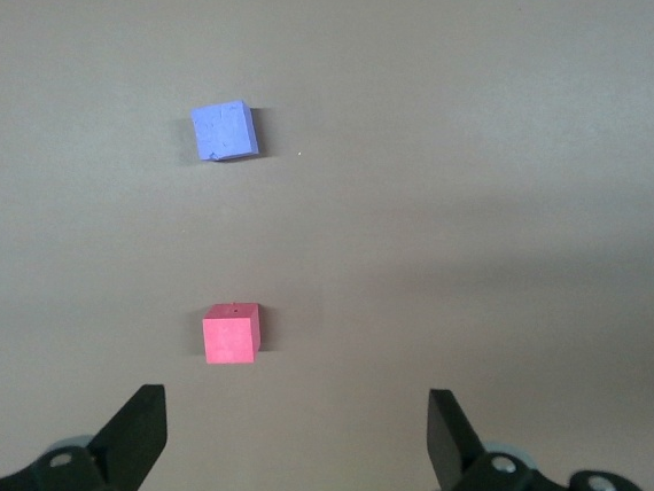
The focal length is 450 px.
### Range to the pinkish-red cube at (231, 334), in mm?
548 millimeters

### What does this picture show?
It shows a blue cube and a pink cube on a plain grey surface, with black gripper fingers at the bottom of the view.

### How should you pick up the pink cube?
Grip two opposite sides gently.

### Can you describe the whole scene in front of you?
I see a plain greyish surface with a blue cube and a pink cube resting on it, set apart from each other. Two black gripper fingers reach in from the bottom corners of the view. The rest of the surface is mostly empty, with soft shadows across it.

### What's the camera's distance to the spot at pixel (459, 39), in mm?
543 millimeters

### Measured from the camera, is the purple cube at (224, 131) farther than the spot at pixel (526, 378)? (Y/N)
N

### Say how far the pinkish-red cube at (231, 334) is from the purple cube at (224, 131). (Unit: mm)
243 millimeters

